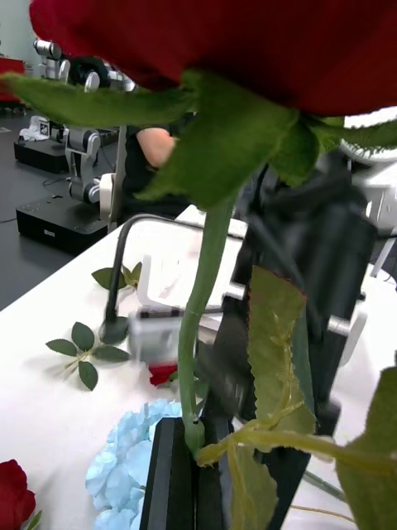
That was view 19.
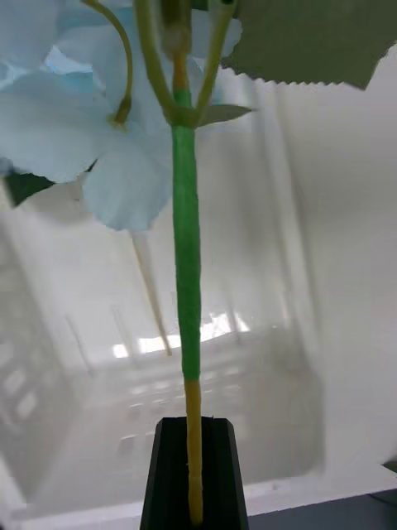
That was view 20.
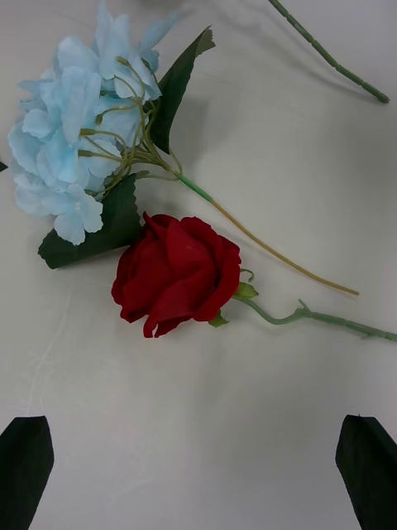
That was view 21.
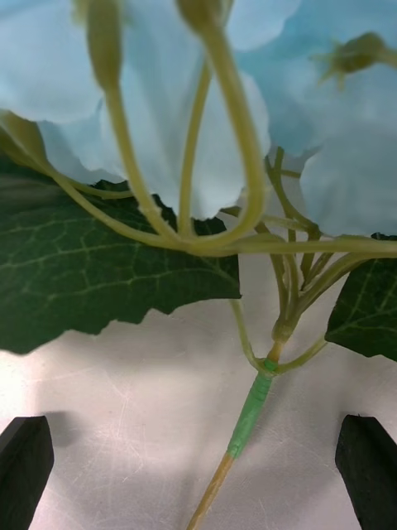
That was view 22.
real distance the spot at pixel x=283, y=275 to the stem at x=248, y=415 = 0.04 m
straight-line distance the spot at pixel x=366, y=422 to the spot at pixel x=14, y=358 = 0.11 m
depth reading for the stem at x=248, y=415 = 0.09 m
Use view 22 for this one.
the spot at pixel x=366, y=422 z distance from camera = 0.09 m
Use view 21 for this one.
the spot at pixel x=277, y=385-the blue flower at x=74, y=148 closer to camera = the blue flower at x=74, y=148
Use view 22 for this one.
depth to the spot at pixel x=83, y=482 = 0.11 m
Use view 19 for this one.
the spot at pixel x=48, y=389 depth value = 0.43 m
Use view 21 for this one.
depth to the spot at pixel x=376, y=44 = 0.34 m
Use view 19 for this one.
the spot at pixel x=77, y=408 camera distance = 0.41 m
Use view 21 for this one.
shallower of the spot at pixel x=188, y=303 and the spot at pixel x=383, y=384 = the spot at pixel x=188, y=303
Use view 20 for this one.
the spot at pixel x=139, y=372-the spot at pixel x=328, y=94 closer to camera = the spot at pixel x=328, y=94
